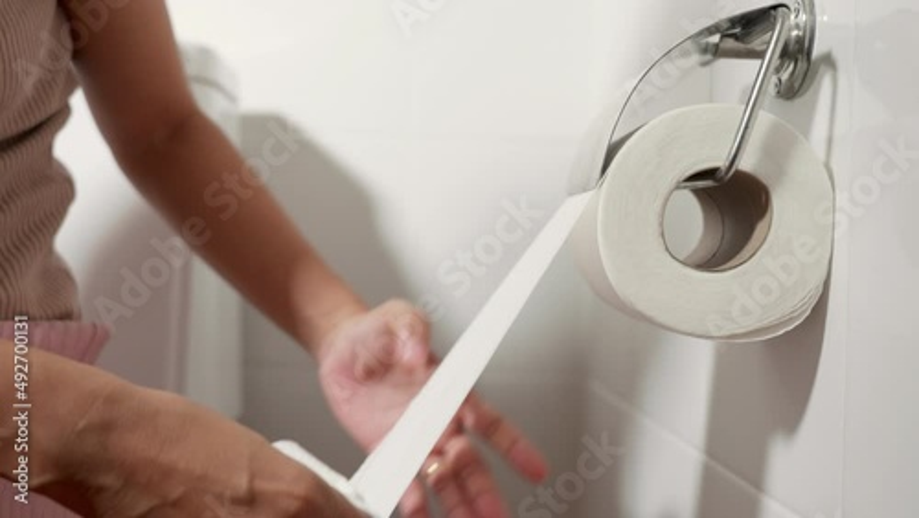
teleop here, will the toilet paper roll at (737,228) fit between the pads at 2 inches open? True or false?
false
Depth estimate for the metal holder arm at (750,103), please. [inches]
24.3 inches
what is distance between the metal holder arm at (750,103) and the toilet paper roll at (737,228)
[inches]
2.8 inches
